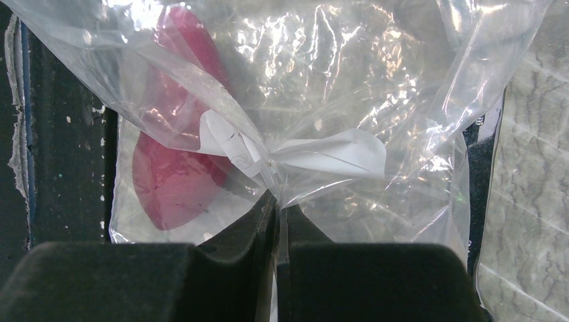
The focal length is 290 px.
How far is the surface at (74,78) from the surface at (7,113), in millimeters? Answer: 60 mm
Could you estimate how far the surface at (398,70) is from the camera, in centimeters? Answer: 15.7 cm
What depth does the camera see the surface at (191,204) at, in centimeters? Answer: 15.9 cm
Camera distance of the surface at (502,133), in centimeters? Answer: 15.3 cm
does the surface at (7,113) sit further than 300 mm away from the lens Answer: nope
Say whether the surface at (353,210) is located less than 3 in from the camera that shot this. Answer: nope
